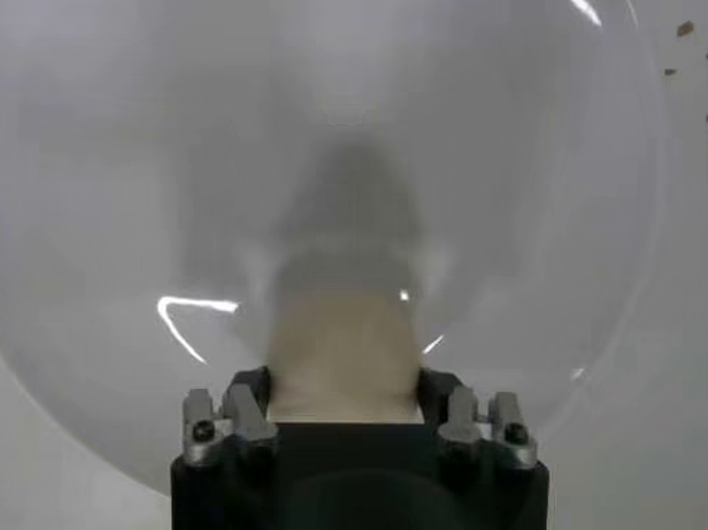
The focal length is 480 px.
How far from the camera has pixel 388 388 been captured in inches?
8.44

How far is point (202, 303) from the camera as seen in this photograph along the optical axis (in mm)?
232

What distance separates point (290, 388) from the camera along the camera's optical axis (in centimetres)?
21.3

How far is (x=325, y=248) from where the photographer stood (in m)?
0.235

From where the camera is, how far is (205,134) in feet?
0.725

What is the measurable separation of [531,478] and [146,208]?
19.4cm

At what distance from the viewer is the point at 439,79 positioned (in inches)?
9.00

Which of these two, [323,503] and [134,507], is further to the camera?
[134,507]

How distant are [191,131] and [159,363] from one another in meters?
0.114

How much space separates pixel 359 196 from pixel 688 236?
17.5 cm

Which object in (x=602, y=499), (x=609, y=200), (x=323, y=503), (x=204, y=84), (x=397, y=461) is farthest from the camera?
(x=602, y=499)

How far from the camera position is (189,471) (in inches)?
5.39

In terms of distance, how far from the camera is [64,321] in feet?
0.716

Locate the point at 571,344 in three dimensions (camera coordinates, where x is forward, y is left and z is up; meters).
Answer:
(0.253, -0.112, -0.041)

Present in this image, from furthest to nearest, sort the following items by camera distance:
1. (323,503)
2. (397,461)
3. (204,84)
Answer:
(204,84) → (397,461) → (323,503)

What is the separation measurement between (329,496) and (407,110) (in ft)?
0.566

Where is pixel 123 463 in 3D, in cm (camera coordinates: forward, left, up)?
(22.0, 11.1, -9.5)

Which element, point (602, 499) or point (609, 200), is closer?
point (609, 200)

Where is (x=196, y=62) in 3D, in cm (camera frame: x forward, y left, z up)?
(21.5, 7.2, 9.3)

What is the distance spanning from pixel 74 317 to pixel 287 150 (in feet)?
0.427

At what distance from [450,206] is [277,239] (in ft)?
0.284

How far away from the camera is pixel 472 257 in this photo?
0.801ft

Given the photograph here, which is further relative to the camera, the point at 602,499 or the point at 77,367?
the point at 602,499
